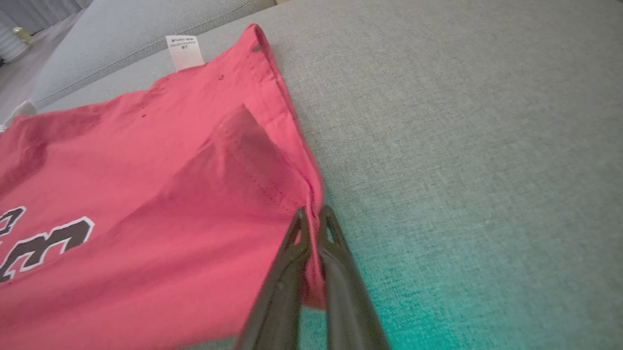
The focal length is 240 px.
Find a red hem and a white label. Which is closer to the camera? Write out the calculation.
Red hem: at (316, 198), depth ≈ 11.1 cm
White label: at (184, 50), depth ≈ 21.3 cm
Comparison: 11.1 < 21.3
Closer: red hem
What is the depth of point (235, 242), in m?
0.117
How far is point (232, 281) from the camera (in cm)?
11.0
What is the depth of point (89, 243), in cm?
13.2
